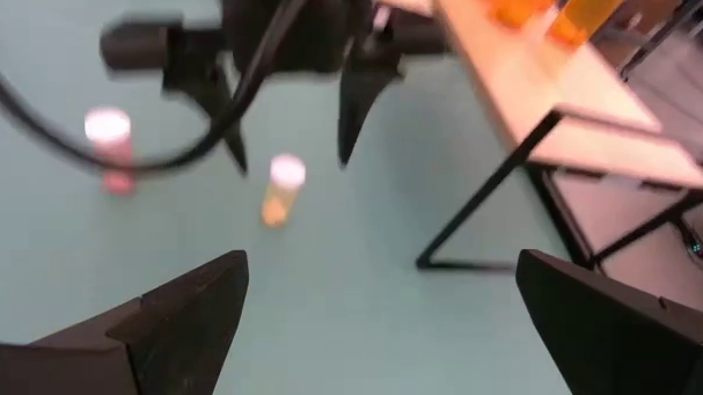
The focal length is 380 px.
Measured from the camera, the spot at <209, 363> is 8 cm away.
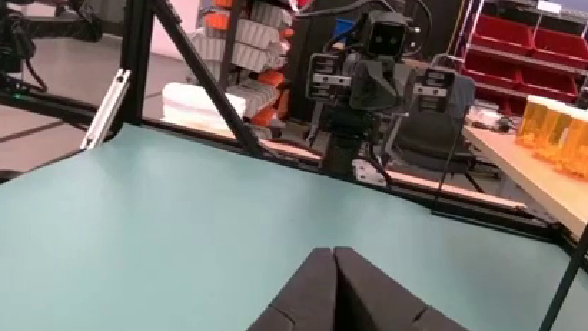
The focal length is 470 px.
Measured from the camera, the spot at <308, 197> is 67 cm away.
